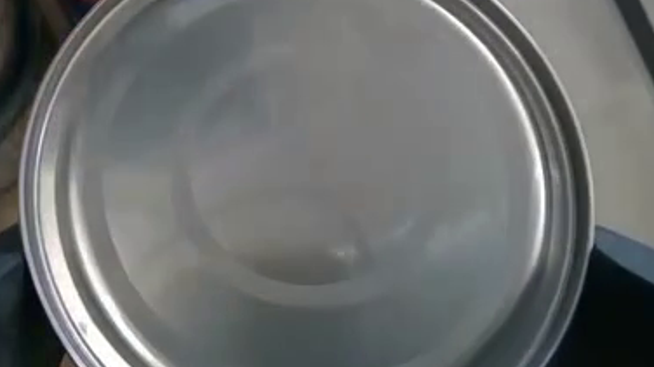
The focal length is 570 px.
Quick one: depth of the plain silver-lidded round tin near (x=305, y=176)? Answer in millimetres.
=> ~83 millimetres
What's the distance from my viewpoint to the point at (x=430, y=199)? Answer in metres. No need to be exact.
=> ~0.09 metres
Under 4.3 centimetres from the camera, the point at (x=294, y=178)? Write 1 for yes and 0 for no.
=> 0
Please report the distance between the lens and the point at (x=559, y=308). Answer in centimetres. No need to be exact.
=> ~8 centimetres
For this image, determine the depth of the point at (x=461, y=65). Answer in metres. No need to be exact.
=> ~0.09 metres
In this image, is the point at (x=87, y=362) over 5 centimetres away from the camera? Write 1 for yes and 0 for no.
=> 1
